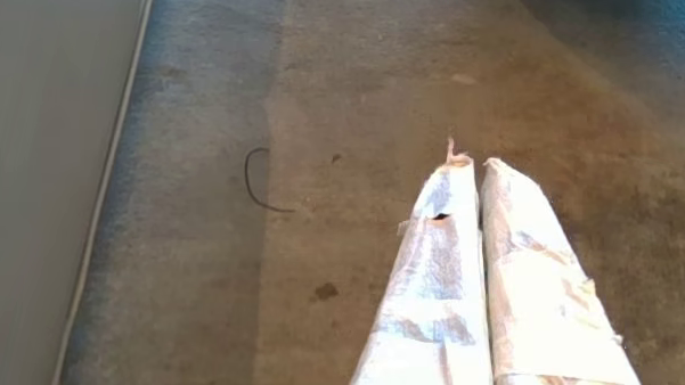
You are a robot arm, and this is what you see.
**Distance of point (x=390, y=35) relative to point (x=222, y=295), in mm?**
Somewhere around 424 millimetres.

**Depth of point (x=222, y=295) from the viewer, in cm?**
Roughly 78.6 centimetres.

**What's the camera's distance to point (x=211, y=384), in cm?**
I'd say 73.2 centimetres.

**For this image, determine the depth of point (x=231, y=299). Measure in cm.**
The camera is 78.4 centimetres from point (x=231, y=299).

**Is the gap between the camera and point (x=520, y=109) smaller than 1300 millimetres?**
Yes.

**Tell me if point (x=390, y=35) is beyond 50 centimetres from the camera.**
Yes.

